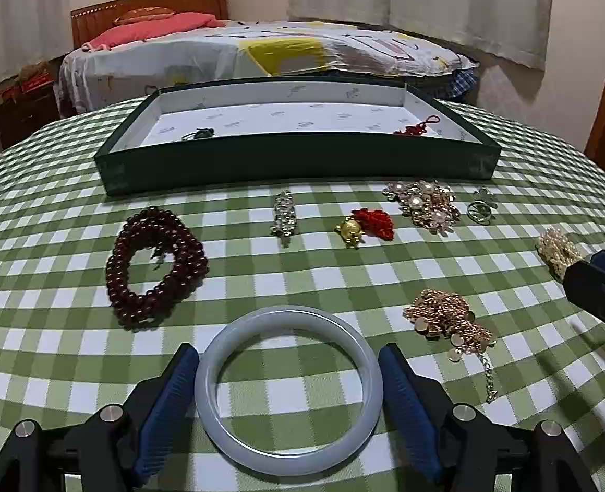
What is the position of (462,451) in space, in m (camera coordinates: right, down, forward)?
(0.039, 0.048, 0.059)

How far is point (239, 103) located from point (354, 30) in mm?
1429

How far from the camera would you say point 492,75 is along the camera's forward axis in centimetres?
132.2

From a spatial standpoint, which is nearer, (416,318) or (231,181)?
(416,318)

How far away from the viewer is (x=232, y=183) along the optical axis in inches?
8.96

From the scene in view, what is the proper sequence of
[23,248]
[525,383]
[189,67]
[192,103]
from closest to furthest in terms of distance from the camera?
[525,383], [23,248], [192,103], [189,67]

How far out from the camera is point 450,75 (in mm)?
1188

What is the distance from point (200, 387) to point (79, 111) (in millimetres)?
2060

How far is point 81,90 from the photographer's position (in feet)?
4.316

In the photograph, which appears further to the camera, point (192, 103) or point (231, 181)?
point (192, 103)

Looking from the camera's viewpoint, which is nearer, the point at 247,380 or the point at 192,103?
the point at 247,380

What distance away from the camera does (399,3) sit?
1399 millimetres

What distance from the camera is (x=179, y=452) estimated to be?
0.297 feet

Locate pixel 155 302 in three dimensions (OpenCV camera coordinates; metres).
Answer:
(-0.065, 0.024, 0.132)

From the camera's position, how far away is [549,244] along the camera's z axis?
0.569 ft

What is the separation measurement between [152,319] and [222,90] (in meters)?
0.326

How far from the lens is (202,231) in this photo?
184mm

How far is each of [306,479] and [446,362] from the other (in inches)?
3.02

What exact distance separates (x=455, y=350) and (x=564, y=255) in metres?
0.124

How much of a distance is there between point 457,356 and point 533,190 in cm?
23.9

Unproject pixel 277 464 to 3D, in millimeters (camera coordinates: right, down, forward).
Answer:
(-8, 69, 85)

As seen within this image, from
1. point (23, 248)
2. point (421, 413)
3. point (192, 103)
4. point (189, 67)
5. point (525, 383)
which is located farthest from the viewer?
point (189, 67)

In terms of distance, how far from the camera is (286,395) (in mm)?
112
